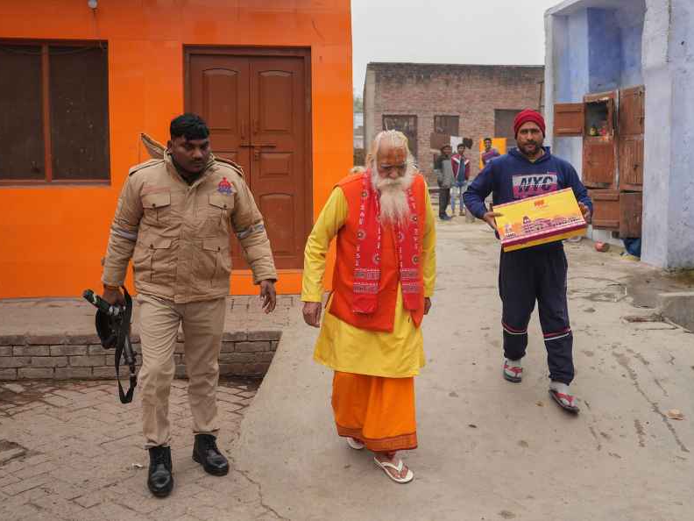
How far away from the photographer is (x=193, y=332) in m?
4.26

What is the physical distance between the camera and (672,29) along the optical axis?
28.4 feet

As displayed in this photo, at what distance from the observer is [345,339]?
4223 mm

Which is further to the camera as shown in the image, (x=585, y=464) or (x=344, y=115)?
(x=344, y=115)

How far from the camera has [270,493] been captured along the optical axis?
418 cm

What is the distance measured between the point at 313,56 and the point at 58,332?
362cm

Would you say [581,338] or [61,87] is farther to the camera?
[61,87]

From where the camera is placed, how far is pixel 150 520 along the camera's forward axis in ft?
12.5

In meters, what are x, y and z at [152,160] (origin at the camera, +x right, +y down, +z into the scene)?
(-1.02, -0.52, 4.18)

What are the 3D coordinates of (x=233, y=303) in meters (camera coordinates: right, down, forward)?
(-1.11, 0.41, 7.73)

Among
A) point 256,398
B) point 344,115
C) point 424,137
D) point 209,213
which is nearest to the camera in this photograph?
point 209,213

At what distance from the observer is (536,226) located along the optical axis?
473cm

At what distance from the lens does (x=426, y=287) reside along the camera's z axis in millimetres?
4447

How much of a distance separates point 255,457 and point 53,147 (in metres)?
4.80

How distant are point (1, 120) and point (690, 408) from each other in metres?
6.77

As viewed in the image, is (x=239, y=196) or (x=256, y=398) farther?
(x=256, y=398)

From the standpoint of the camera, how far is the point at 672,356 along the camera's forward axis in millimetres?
5803

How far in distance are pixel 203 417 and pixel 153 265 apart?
920 millimetres

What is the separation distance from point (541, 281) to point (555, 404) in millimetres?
816

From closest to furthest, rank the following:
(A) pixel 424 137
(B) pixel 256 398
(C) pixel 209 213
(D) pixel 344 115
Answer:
(C) pixel 209 213 < (B) pixel 256 398 < (D) pixel 344 115 < (A) pixel 424 137

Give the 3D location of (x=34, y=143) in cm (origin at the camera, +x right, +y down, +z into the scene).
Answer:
(-317, -119, 802)

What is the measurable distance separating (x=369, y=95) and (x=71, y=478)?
26.6 meters

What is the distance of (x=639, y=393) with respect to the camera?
17.5ft
